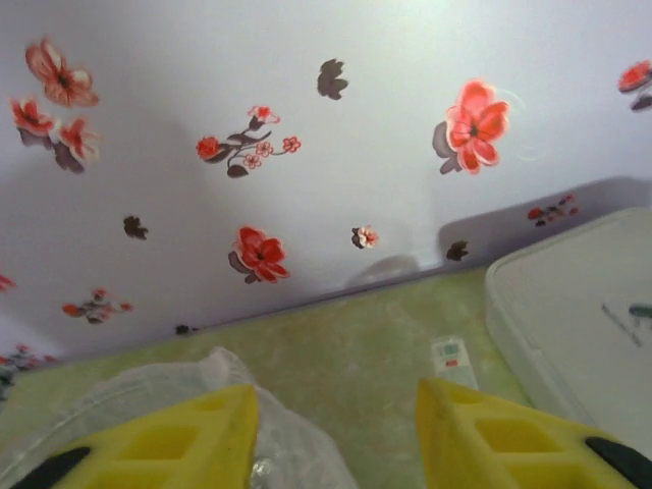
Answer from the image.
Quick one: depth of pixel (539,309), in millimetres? 422 mm.
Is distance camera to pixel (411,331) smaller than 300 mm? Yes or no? No.
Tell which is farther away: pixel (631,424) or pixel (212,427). Pixel (631,424).
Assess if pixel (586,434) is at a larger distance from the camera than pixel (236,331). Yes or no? No.
